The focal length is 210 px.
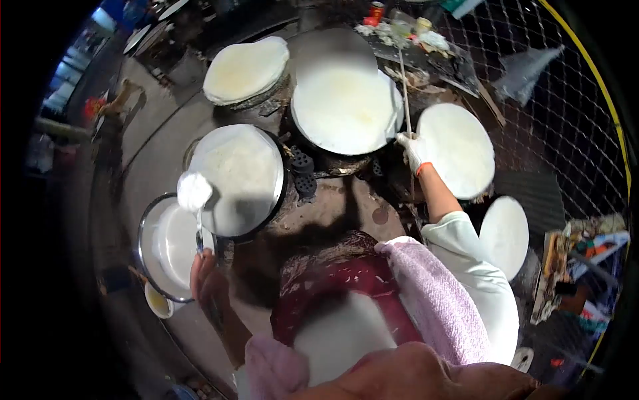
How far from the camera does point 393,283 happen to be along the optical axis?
0.28 meters

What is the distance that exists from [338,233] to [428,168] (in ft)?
3.19

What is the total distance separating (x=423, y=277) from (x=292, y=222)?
122.8 centimetres

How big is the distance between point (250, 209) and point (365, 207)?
947 mm

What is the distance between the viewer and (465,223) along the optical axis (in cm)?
36.3

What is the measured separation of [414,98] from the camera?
79.1 cm

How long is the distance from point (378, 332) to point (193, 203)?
0.41 m

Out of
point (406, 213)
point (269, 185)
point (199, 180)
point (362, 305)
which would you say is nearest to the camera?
point (362, 305)

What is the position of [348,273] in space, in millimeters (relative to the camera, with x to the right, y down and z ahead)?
(21, 99, 326)

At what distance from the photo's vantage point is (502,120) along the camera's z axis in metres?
1.01

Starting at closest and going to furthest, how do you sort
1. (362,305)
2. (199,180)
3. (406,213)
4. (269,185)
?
(362,305) < (199,180) < (269,185) < (406,213)

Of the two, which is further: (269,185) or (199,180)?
(269,185)

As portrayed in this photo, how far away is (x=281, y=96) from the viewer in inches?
31.90

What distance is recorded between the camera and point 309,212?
1.35 metres

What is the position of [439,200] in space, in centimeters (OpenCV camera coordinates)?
(24.1, -2.8, 42.9)

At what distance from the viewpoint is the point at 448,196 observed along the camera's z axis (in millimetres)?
425

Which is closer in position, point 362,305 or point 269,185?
point 362,305

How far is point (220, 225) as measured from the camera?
61.6cm

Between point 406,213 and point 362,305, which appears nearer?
point 362,305

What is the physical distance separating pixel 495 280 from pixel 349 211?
1.23 m

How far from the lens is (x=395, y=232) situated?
144.8 cm

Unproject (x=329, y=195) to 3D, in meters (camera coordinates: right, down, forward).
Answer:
(-0.038, -0.114, 1.359)

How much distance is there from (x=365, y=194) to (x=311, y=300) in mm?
1173
